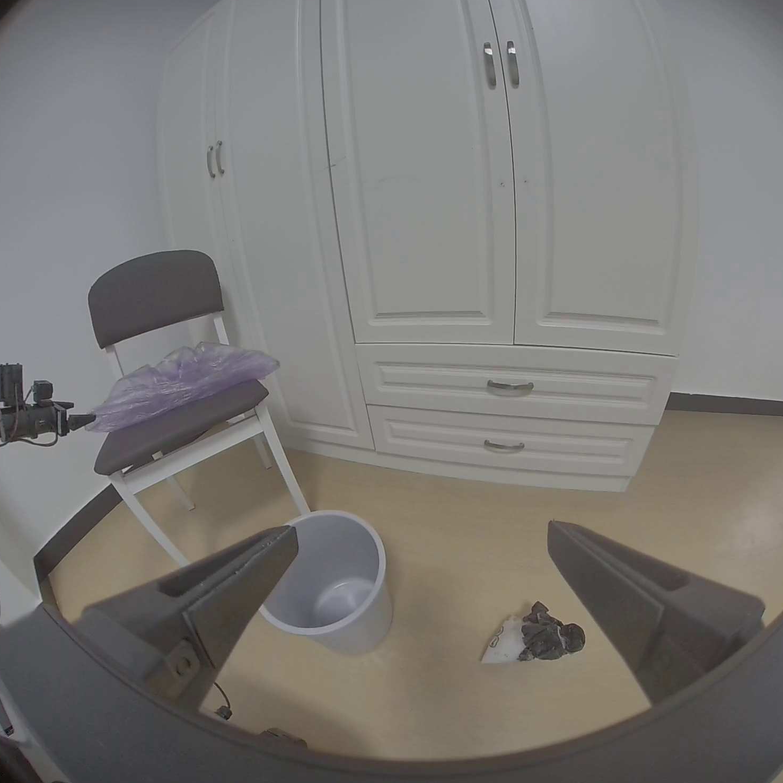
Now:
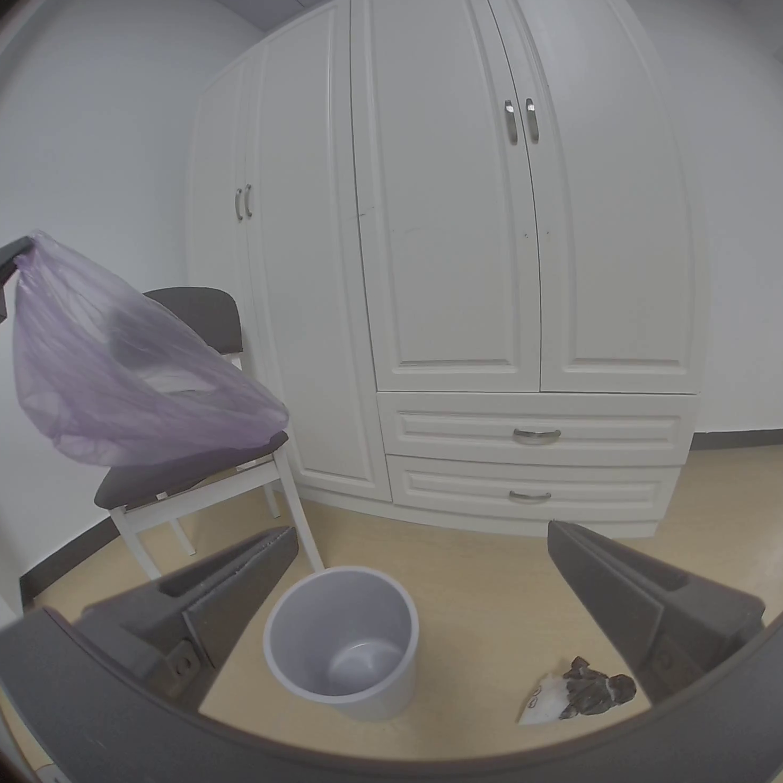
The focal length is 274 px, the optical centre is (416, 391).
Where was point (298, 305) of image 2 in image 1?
[274, 260]
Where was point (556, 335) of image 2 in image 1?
[531, 288]
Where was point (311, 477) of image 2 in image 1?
[298, 427]
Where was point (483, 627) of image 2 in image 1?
[455, 568]
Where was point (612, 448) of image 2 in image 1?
[585, 403]
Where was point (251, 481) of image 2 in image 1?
[240, 434]
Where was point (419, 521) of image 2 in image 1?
[401, 467]
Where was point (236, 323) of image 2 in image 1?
[216, 282]
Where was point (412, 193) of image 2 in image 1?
[384, 141]
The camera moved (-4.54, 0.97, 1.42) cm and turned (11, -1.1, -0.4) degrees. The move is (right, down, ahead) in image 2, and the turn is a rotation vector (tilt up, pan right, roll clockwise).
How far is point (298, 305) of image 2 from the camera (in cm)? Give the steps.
In image 1: (274, 260)
Lens distortion: too large to triangulate
Depth by eye ≈ 70.7 cm
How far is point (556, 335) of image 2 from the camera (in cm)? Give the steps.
In image 1: (531, 288)
Lens distortion: too large to triangulate
Depth by eye ≈ 53.7 cm
